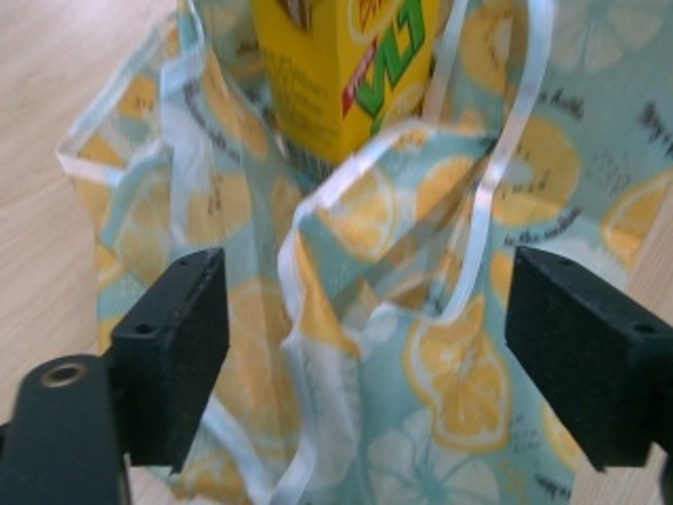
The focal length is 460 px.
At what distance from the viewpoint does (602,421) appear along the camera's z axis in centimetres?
7.3

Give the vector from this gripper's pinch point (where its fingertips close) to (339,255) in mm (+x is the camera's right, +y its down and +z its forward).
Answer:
(-4, -6, 50)

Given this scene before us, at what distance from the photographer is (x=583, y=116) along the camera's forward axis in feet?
0.604

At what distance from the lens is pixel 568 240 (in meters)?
0.191

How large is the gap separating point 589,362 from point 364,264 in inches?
3.80

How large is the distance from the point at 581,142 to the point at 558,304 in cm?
13.1

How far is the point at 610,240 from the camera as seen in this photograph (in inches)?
7.61

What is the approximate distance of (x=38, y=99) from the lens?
267 millimetres

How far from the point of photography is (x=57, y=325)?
0.199m

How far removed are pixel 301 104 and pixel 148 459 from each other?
14.7cm

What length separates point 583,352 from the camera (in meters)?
0.077

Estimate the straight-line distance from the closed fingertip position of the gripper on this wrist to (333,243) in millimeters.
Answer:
51

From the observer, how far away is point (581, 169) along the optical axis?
0.190 meters

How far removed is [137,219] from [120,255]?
15 mm

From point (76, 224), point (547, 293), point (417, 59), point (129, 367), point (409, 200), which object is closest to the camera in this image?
point (129, 367)

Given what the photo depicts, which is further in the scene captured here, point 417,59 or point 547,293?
point 417,59

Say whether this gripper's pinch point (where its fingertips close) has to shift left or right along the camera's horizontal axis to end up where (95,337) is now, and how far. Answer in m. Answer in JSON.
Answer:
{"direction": "left", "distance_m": 0.111}

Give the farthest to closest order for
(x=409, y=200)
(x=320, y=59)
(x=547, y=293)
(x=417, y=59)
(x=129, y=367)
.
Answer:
(x=417, y=59) > (x=409, y=200) > (x=320, y=59) > (x=547, y=293) > (x=129, y=367)

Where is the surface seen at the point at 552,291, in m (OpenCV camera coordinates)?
(0.040, 0.007, 0.086)

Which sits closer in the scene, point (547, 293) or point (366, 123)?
point (547, 293)

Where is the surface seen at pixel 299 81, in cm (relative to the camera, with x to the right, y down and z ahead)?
(-1.4, -6.5, 17.1)

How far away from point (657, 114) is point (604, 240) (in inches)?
2.02

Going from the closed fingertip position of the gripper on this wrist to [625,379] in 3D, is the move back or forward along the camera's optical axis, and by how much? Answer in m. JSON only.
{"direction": "back", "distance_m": 0.045}

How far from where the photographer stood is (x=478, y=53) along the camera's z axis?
20.0 centimetres

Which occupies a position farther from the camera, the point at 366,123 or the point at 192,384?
the point at 366,123

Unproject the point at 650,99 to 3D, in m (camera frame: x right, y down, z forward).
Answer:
(0.117, -0.057, 0.174)

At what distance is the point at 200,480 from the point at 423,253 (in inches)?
4.67
